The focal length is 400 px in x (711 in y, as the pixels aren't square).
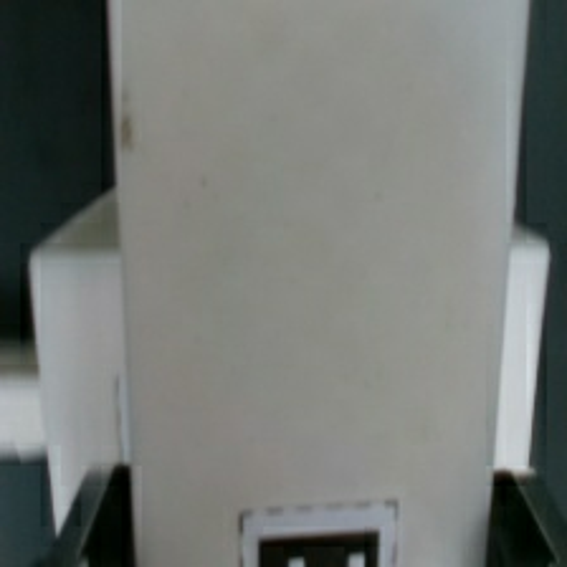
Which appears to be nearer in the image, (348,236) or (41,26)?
(348,236)

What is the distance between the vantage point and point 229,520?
0.068 m

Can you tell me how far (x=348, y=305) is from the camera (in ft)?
0.209

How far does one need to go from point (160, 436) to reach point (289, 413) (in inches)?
0.83

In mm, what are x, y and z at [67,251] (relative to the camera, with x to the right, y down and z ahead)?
(-55, -4, 101)

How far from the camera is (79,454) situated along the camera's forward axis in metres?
0.106

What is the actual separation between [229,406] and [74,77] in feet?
0.626

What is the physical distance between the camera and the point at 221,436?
0.215ft

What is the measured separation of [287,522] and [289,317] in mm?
20

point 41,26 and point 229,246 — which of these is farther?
point 41,26

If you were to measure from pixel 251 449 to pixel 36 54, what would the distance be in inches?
8.07

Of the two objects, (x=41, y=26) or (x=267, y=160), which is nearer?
(x=267, y=160)

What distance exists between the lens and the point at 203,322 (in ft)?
0.207

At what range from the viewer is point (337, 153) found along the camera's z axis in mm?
60

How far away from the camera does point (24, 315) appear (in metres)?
0.227

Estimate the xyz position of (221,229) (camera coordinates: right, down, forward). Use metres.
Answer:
(-0.010, -0.004, 0.061)

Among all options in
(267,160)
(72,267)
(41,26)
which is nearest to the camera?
(267,160)

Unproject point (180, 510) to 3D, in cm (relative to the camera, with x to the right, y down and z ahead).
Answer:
(-1.8, 2.2, 6.7)

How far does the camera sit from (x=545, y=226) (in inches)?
9.22

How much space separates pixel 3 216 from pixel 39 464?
83 mm

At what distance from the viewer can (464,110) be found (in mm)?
60

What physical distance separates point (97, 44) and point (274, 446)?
191 millimetres

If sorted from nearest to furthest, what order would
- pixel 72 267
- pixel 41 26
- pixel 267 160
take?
pixel 267 160, pixel 72 267, pixel 41 26
